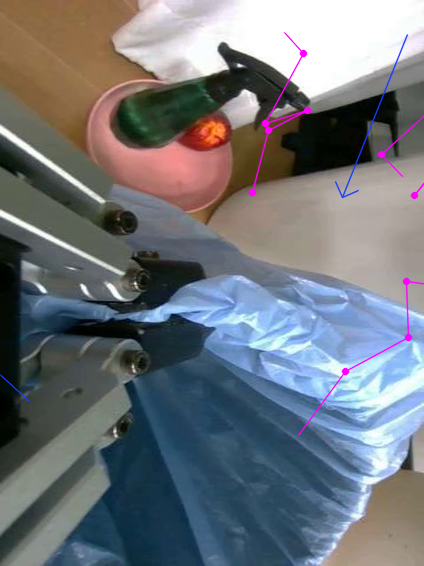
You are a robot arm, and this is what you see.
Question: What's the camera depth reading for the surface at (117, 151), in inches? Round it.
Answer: 18

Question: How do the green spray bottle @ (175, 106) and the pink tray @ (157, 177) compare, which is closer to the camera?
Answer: green spray bottle

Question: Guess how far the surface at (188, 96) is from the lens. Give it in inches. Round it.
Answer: 14

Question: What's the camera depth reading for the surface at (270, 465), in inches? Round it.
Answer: 7

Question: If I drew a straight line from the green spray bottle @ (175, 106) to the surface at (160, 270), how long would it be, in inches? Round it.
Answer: 14

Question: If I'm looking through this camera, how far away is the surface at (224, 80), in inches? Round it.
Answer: 13

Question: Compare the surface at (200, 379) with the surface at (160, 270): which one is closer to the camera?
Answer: surface at (160, 270)

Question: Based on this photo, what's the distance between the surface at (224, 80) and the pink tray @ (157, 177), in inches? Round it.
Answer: 8

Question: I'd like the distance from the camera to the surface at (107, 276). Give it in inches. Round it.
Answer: 3

